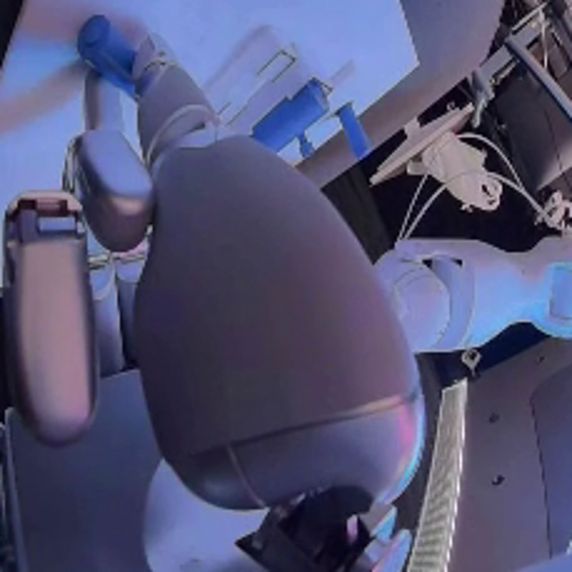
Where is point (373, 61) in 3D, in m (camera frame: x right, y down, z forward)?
(0.083, -0.145, 0.262)

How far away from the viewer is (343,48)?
212 millimetres

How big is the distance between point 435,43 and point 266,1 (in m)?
0.299

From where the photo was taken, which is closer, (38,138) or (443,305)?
(38,138)

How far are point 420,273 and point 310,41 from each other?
0.278 m

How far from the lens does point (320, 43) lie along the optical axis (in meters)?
0.189

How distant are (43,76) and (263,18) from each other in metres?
0.103

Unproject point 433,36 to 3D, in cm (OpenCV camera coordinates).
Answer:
(17.1, -19.3, 30.8)

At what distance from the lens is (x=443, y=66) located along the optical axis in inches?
17.62

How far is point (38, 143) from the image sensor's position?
120mm

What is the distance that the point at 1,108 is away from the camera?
0.088 metres

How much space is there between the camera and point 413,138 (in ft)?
5.448

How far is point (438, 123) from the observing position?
1.571m

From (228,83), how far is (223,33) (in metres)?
0.032

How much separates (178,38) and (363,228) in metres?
2.324

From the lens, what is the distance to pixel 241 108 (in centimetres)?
18.0

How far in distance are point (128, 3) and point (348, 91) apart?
0.225 meters

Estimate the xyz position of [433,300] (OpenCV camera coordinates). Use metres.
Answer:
(0.169, 0.020, 0.385)

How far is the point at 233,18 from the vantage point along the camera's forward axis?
125 mm
